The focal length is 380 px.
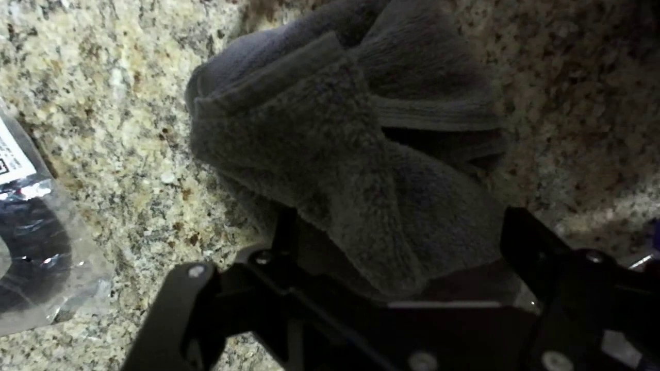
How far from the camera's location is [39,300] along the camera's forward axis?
0.987 feet

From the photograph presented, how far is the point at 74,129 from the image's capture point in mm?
265

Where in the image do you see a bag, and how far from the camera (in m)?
[49, 237], 0.276 m

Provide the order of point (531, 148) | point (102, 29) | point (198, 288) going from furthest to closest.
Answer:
point (531, 148), point (102, 29), point (198, 288)

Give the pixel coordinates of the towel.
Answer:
(310, 138)

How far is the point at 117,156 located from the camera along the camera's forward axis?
0.274 meters

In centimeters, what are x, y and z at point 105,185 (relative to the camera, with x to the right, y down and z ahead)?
(-16.8, 0.0, 28.1)

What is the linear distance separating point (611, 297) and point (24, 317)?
0.391m

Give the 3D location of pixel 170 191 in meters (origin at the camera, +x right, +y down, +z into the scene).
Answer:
(-0.122, 0.004, 0.285)

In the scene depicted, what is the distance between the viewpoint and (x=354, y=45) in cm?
22.7

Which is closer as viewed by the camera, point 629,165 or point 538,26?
point 538,26

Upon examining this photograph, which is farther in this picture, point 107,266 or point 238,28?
point 107,266

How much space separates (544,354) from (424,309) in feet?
0.100

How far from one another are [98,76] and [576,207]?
1.200 feet

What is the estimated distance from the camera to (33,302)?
0.986ft

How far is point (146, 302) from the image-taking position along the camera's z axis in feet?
1.041

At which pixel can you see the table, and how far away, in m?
[129, 180], 0.281 m

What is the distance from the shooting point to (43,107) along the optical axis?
0.851ft

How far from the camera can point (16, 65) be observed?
9.83 inches

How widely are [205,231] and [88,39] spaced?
15.3 centimetres
